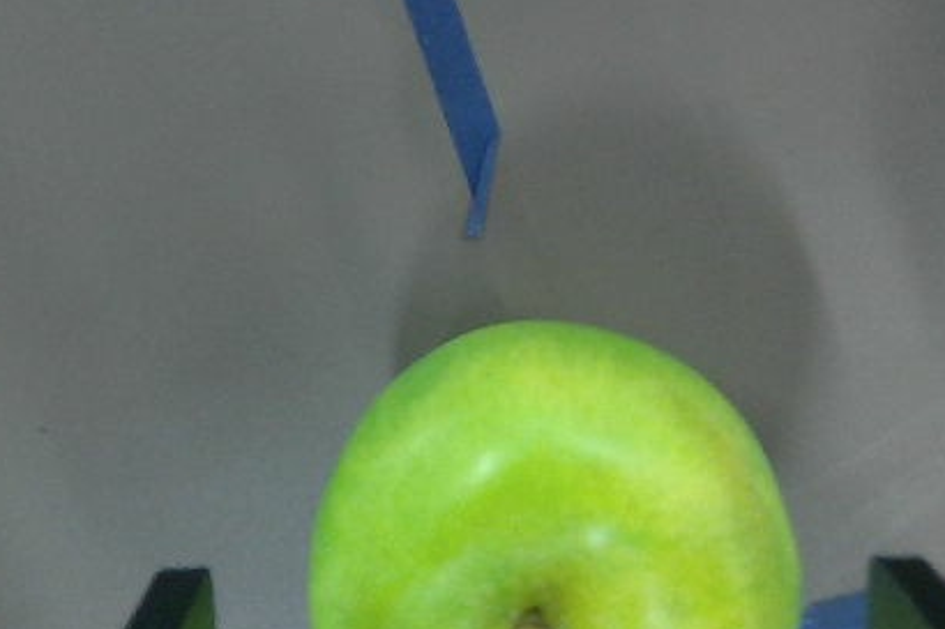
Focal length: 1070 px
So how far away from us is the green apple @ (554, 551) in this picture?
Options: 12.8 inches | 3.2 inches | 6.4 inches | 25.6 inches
6.4 inches
